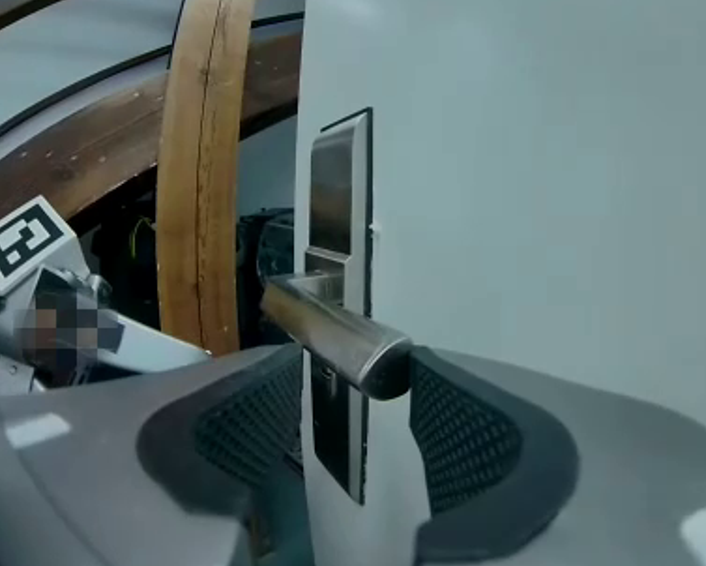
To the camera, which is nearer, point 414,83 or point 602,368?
point 602,368

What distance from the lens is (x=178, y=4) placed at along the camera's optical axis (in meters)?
1.24

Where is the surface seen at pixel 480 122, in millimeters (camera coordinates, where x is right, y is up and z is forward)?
(61, 74, 112)

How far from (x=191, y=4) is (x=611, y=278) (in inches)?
29.28

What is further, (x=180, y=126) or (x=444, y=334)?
(x=180, y=126)

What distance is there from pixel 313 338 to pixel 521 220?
103 millimetres

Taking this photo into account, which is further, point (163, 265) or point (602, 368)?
point (163, 265)

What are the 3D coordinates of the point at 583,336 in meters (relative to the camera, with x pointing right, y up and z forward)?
(0.089, -0.025, 0.094)

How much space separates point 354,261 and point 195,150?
0.46 meters

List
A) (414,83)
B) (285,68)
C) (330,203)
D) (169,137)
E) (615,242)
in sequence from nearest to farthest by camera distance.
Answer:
(615,242)
(414,83)
(330,203)
(169,137)
(285,68)

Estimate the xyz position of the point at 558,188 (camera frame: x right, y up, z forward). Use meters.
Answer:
(0.082, 0.034, 0.091)

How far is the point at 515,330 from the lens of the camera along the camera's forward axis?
0.389 ft

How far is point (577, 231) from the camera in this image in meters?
0.09

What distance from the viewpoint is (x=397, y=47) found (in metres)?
0.14

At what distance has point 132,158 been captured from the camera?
1.650ft

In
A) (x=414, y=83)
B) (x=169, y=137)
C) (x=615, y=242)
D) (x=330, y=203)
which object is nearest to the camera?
(x=615, y=242)

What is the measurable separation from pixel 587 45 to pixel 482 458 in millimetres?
146

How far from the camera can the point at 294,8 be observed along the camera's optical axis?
1.67 metres

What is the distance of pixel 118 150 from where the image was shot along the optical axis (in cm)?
48.1

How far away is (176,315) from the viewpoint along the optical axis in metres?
0.52

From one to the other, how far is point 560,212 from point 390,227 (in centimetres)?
10.1

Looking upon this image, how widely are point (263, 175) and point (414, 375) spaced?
1.97 m

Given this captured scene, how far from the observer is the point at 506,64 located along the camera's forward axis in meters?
0.09
